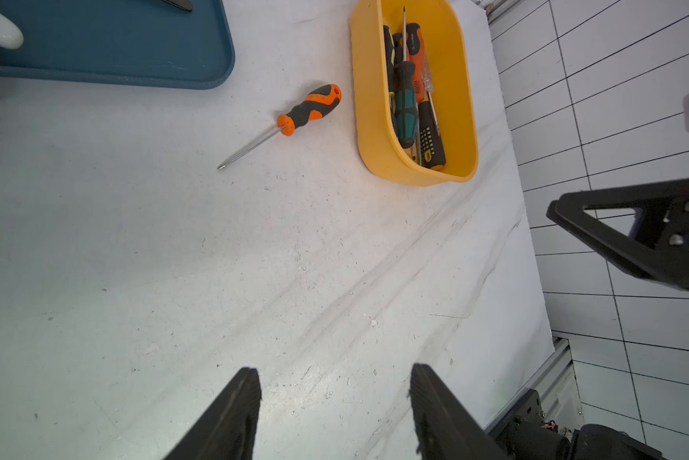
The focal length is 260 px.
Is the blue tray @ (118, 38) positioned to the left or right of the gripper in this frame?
Left

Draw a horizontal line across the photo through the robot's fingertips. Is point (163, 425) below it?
Yep

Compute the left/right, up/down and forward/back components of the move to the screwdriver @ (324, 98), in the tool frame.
Left: 0.3 centimeters; up: 7.7 centimeters; forward: 23.0 centimeters

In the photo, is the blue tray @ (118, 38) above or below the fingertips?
Above

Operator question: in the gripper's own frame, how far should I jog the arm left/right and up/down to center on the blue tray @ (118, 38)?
Left: 15.4 centimeters; up: 11.7 centimeters

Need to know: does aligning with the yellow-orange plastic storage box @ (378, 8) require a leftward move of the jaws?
Nope

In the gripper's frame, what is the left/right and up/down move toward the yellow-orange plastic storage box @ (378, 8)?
Right: 5.2 centimeters; up: 15.3 centimeters

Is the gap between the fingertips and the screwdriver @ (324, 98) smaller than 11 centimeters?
Nope

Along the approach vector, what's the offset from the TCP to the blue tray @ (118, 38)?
16.9 centimeters

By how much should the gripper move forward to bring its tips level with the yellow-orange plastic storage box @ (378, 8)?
27.1 centimeters

